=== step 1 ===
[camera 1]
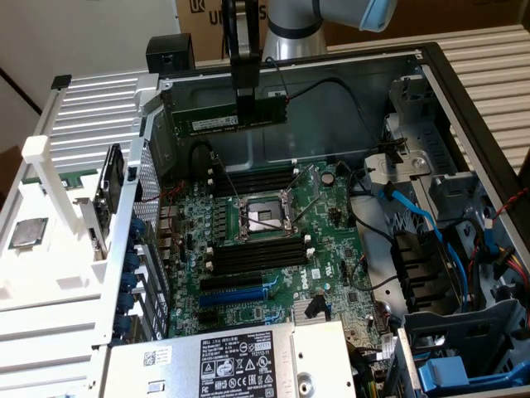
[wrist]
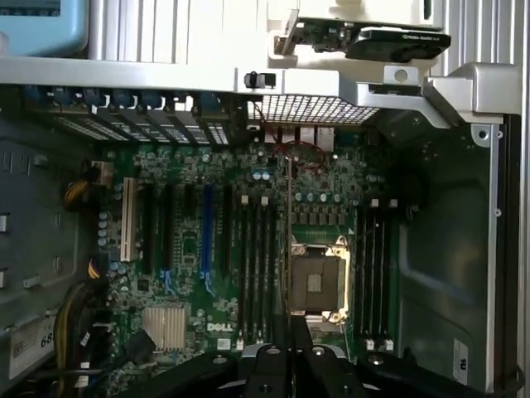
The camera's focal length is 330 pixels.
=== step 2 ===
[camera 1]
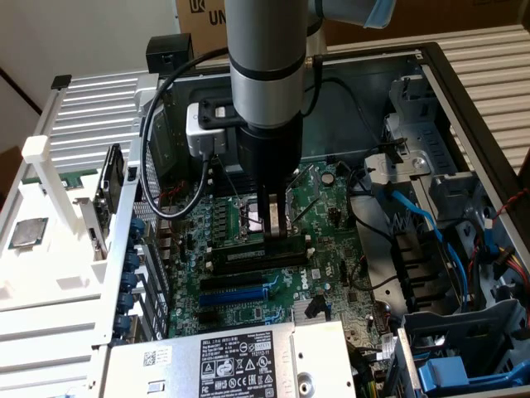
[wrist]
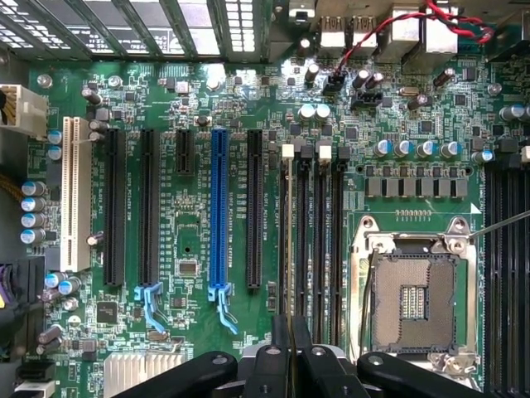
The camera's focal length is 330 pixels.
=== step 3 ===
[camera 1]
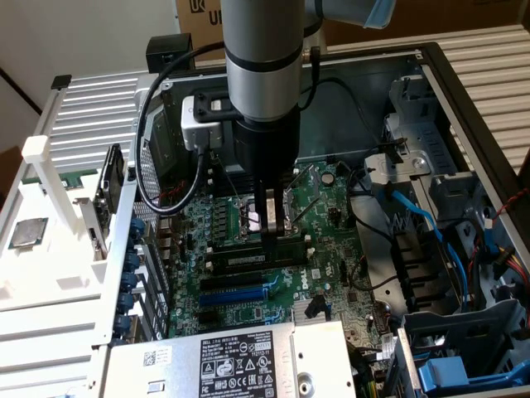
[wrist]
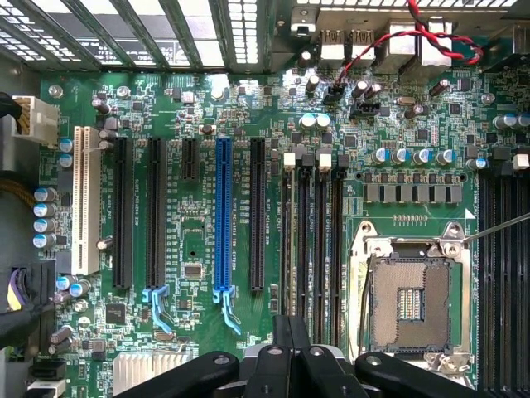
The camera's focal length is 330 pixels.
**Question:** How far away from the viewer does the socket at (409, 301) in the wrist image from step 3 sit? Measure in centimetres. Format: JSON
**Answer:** {"estimate_cm": 20.3}

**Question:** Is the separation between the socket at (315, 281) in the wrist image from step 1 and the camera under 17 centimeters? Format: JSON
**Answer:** {"estimate": false}

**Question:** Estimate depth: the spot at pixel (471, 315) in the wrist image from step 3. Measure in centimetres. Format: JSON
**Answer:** {"estimate_cm": 20.4}

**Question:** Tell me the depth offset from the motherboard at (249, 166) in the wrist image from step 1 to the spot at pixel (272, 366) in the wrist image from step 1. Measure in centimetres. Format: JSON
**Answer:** {"estimate_cm": -25.7}

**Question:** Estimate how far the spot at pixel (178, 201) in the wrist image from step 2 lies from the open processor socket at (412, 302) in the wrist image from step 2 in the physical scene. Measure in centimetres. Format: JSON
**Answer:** {"estimate_cm": 15.2}

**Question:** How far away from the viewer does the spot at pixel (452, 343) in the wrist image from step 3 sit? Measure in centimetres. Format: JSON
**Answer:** {"estimate_cm": 20.2}

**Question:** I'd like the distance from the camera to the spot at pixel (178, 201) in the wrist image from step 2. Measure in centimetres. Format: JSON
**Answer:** {"estimate_cm": 19.5}

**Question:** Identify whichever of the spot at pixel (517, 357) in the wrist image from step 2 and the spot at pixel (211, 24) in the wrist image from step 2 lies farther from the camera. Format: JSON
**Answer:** {"estimate": "spot at pixel (517, 357) in the wrist image from step 2"}

